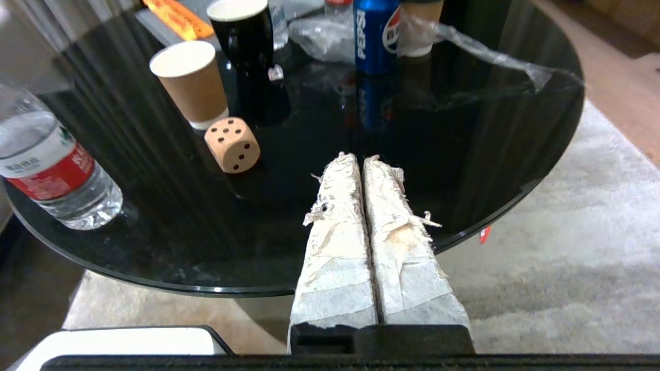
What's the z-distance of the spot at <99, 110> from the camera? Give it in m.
0.520 m

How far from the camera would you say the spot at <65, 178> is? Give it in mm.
312 mm

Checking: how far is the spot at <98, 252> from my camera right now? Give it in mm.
342 mm

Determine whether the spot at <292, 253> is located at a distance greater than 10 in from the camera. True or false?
True

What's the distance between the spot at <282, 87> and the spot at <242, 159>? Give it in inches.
6.9 in

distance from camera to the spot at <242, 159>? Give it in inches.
15.3 in

